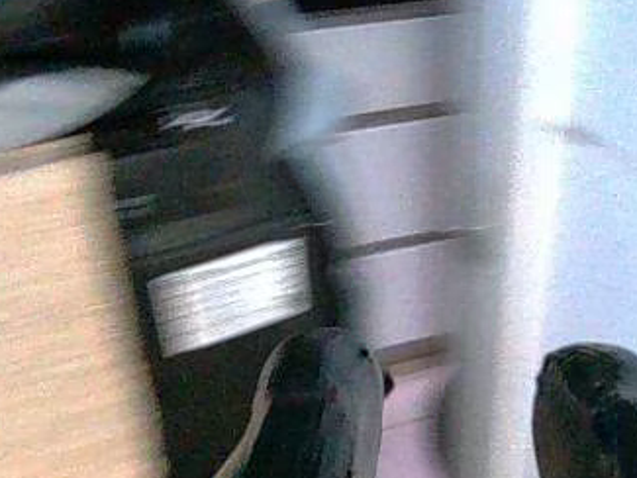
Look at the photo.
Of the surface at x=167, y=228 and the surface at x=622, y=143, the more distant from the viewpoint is the surface at x=167, y=228.
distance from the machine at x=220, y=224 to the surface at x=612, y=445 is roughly 13.5 in
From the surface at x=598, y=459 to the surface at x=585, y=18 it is 11.8 in.
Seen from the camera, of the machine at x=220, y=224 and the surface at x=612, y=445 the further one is the machine at x=220, y=224.
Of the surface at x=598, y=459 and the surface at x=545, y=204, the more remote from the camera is the surface at x=545, y=204.
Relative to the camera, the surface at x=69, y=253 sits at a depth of 14.8 in.
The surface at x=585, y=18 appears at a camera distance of 13.2 in.
